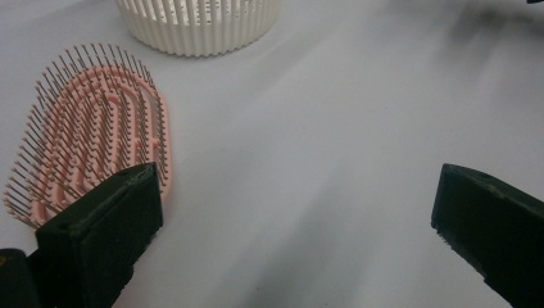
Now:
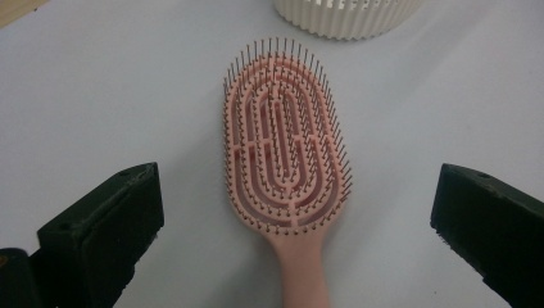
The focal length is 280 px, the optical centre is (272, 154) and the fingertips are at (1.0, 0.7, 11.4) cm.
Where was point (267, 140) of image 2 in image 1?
[86, 144]
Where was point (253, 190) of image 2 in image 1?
[55, 195]
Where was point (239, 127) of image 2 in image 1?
[58, 133]
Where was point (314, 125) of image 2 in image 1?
[143, 128]
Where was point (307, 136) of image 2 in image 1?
[133, 139]
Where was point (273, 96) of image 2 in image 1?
[102, 102]
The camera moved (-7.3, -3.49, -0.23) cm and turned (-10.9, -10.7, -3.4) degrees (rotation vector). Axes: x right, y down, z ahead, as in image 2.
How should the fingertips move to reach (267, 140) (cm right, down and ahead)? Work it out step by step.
Same point in image 1: (86, 144)
Lens distortion: small
Corrected for the turn = (86, 144) rotated by (10.9, 10.7, 3.4) degrees = (152, 84)
Shift in x = 152 - 267 = -115 px
Pixels from centre = 152 - 272 = -120 px
Depth = (focal length × move right - pixels from centre × move ahead) / shift = (280 × (-7.3) - (-120) × (-0.23)) / (-115) = (-2044 - 27.6) / (-115) = -2071.6 / (-115) = 18.0 cm
Right of the camera = (x - centre x) × depth / focal length = (267 - 272) × 18.0 / 280 = -0.3 cm
Down from the camera = (y - centre y) × depth / focal length = (140 - 154) × 18.0 / 280 = -0.9 cm
From the fingertips = (right, down, depth) - fingertips = (-0.3, -0.9, 18.0) - (1.0, 0.7, 11.4) = (-1.3, -1.6, 6.6) cm
Between the fingers? no
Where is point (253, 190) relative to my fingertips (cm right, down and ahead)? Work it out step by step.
Same point in image 1: (55, 195)
Lens distortion: small
Corrected for the turn = (55, 195) rotated by (10.9, 10.7, 3.4) degrees = (129, 130)
Shift in x = 129 - 253 = -124 px
Pixels from centre = 129 - 272 = -143 px
Depth = (focal length × move right - pixels from centre × move ahead) / shift = (280 × (-7.3) - (-143) × (-0.23)) / (-124) = (-2044 - 32.89) / (-124) = -2076.89 / (-124) = 16.7 cm
Right of the camera = (x - centre x) × depth / focal length = (253 - 272) × 16.7 / 280 = -1.1 cm
Down from the camera = (y - centre y) × depth / focal length = (190 - 154) × 16.7 / 280 = 2.1 cm
From the fingertips = (right, down, depth) - fingertips = (-1.1, 2.1, 16.7) - (1.0, 0.7, 11.4) = (-2.1, 1.4, 5.3) cm
Between the fingers? no
